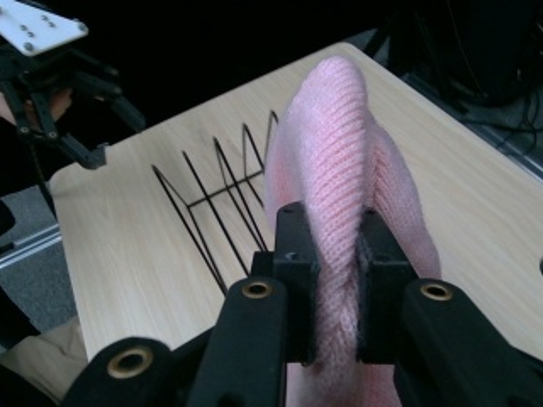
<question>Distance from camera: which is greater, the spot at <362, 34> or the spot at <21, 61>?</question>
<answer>The spot at <362, 34></answer>
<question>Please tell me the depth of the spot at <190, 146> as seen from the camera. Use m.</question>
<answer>0.61 m</answer>
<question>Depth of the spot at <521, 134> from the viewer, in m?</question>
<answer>1.41 m</answer>
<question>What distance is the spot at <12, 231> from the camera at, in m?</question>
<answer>1.40 m</answer>
